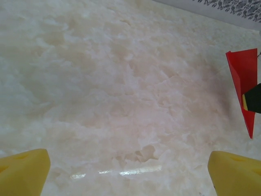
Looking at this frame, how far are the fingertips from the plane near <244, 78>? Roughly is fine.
From the end effector fingertips to the plane near <244, 78> it is 33 centimetres.
